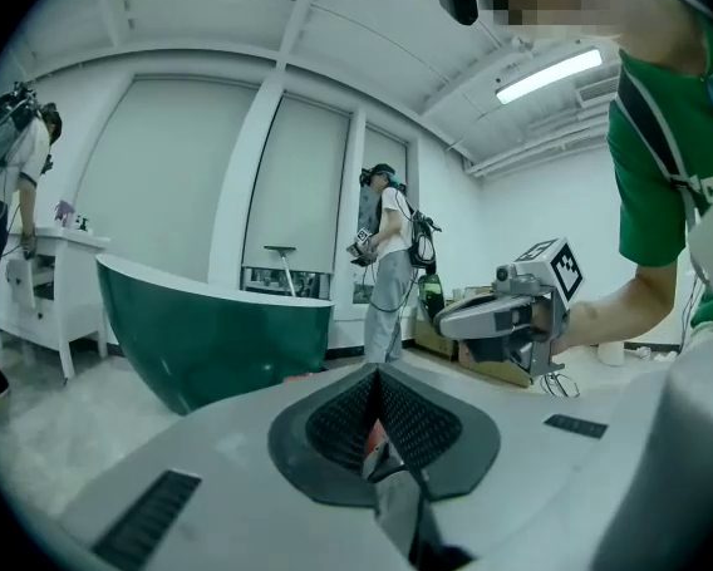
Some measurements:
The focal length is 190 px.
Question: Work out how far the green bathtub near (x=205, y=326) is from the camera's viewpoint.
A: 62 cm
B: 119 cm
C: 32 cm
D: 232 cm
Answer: A

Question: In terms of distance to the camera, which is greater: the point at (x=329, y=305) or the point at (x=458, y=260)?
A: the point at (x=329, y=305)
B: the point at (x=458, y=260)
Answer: B

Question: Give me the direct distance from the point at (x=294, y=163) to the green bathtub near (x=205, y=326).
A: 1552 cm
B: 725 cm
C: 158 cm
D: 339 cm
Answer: C

